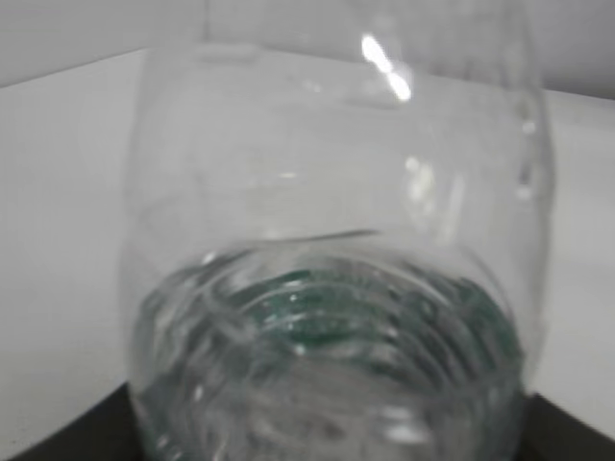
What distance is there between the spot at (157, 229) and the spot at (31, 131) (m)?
~0.150 m
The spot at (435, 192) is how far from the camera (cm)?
Its depth is about 36.3 cm.
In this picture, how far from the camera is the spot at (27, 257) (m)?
0.231 m from the camera.
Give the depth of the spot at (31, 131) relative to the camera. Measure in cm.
The spot at (31, 131) sits about 35.9 cm away.
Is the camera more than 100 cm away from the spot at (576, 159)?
No.
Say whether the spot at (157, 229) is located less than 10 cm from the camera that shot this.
No.
